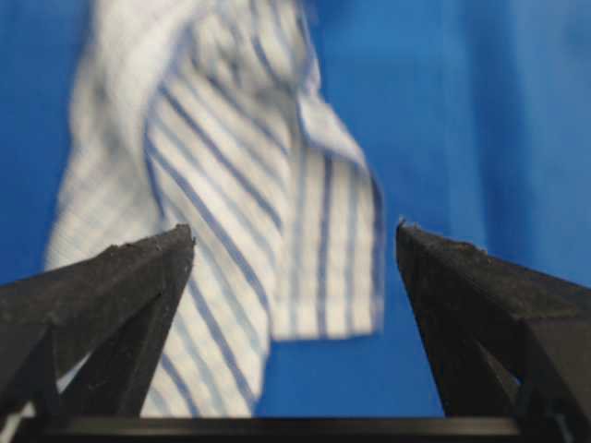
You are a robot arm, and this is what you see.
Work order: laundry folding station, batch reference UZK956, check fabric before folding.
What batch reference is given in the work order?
The batch reference is UZK956.

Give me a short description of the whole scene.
A piece of striped fabric lies bunched up on a plain surface, seen from above and slightly out of focus. Two gripper fingers reach in from the lower left and lower right corners, with the fabric partly between them.

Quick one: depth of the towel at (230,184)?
30.1 centimetres

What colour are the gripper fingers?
Black or very dark grey

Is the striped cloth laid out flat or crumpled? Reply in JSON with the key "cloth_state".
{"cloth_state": "crumpled"}

